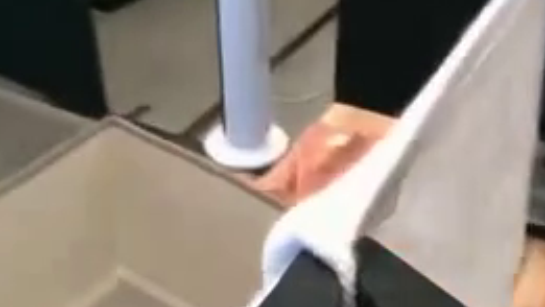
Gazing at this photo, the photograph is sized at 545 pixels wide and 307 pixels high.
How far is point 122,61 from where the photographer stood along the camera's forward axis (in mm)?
3278

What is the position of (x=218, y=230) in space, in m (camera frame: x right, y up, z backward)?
(-0.051, -0.074, -0.648)

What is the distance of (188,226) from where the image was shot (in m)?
0.665

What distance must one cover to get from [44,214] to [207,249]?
15.7cm

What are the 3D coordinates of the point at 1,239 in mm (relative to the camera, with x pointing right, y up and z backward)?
(-234, -74, -587)

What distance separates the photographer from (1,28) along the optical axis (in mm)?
2755

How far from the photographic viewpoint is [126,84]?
10.100 ft

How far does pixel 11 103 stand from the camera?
114.09 inches

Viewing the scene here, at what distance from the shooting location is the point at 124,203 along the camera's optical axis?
699 mm

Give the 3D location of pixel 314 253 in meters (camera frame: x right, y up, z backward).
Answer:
(0.006, -0.014, -0.097)

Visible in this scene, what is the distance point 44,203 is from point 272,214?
8.14 inches

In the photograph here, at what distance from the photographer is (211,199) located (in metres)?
0.632

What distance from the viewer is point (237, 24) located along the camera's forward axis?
223.8 cm

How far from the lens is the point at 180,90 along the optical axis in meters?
3.040
